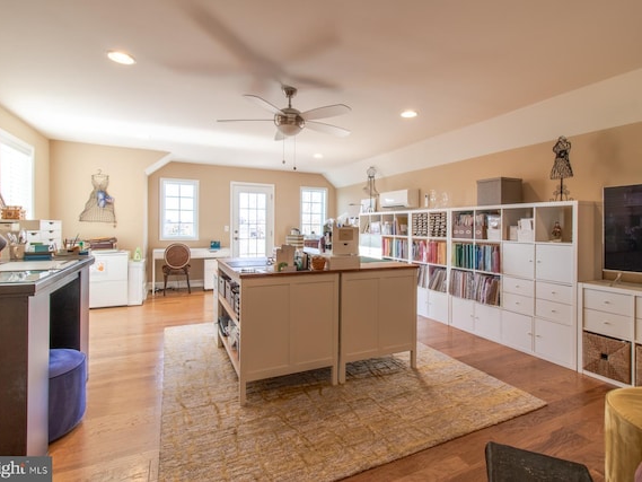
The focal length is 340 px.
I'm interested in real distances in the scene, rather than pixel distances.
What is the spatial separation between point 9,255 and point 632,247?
17.2ft

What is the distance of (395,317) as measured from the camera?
9.85 ft

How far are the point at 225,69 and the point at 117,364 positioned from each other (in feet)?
9.27

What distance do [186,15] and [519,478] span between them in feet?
9.39

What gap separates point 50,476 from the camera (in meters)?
1.72

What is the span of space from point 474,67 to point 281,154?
12.8 ft

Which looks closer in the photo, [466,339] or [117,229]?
[466,339]

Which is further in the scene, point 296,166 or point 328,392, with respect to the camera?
point 296,166

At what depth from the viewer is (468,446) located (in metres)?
1.98

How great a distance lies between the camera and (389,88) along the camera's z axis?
10.2ft

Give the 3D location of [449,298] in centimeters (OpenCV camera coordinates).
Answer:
(171, 76, 440)

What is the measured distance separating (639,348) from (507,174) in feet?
7.23

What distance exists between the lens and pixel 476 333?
13.1 ft

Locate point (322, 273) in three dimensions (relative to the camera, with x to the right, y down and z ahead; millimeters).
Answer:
(15, 262, 2711)

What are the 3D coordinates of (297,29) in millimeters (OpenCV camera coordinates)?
(-152, -1397, 2243)

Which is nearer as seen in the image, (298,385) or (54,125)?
(298,385)

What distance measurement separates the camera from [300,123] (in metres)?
3.05

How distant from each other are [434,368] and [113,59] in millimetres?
3727

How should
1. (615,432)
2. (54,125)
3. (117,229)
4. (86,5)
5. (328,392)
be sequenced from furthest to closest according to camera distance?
(117,229), (54,125), (328,392), (86,5), (615,432)

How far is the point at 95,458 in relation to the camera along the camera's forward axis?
1941 millimetres

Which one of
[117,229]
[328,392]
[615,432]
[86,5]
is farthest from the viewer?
[117,229]

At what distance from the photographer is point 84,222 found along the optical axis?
221 inches

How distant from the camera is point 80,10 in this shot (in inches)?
83.1
